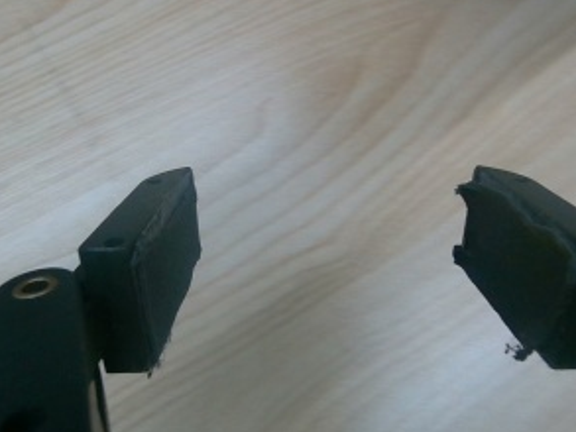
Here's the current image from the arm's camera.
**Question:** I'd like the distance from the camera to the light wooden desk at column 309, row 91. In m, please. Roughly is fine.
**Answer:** Roughly 0.19m

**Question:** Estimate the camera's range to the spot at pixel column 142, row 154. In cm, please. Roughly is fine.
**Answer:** Roughly 18cm

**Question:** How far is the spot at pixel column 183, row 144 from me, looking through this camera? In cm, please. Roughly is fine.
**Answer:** Roughly 18cm

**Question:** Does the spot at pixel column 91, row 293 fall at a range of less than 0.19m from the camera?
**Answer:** Yes

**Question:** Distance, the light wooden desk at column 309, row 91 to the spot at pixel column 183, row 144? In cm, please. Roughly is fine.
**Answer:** Roughly 6cm

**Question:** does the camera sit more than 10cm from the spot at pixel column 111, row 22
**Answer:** Yes

